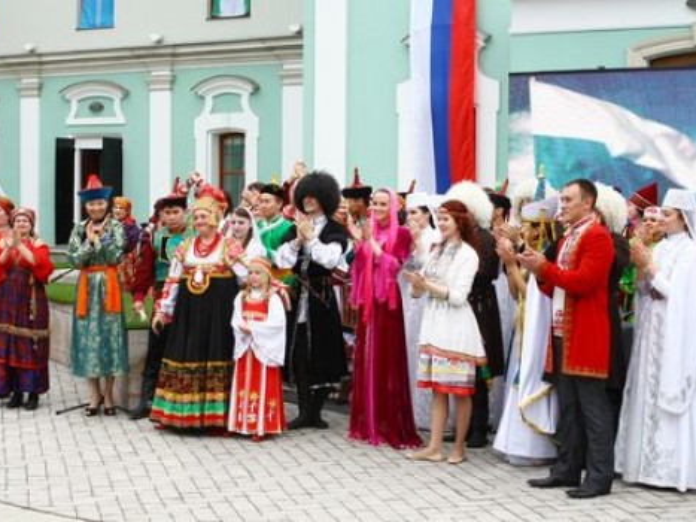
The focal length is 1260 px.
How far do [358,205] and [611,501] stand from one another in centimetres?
309

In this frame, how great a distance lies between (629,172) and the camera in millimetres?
11717

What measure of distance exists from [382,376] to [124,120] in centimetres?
1485

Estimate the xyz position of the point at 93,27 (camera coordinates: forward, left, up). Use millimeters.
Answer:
(22880, 4642, 4249)

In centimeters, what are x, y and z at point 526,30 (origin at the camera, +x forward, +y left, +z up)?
(1409, -199, 256)

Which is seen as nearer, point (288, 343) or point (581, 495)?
point (581, 495)

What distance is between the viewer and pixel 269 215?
9.67 m

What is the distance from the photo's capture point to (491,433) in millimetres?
9392

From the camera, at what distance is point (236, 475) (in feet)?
25.8

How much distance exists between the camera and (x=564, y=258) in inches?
294

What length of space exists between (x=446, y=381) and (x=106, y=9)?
54.0ft

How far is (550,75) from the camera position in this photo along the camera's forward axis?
38.5 feet

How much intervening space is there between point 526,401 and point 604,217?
4.22 ft

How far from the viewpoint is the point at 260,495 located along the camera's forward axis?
24.0 feet

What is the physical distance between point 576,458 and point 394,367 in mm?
1646

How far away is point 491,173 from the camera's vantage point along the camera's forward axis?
54.1 feet

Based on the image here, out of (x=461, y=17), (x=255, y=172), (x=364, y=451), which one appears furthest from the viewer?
(x=255, y=172)

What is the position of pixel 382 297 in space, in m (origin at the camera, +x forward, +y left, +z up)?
(8.73, -0.24, -0.25)

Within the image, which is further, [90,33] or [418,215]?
[90,33]

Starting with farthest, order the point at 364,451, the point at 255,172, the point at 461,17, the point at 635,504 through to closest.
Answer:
the point at 255,172
the point at 461,17
the point at 364,451
the point at 635,504

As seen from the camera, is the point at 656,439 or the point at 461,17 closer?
the point at 656,439

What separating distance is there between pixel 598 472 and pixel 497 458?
1.16 metres

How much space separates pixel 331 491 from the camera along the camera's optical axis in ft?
24.4
